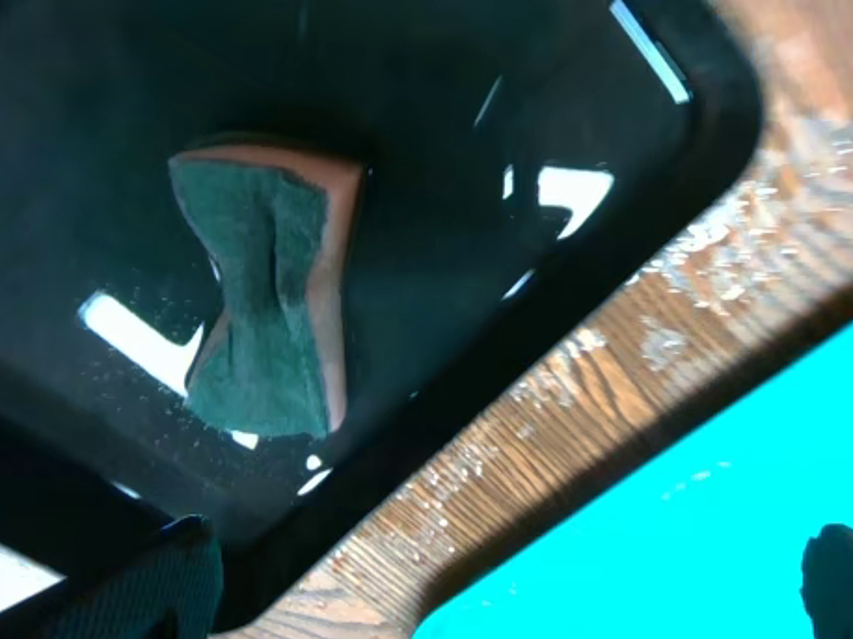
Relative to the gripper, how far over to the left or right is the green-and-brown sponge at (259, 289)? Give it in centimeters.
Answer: 7.6 centimeters left, approximately.
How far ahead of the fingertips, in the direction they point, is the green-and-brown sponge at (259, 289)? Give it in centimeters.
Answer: 9.8 centimeters more.
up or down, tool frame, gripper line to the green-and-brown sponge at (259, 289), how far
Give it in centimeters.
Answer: Nudge it 0.5 centimeters up.
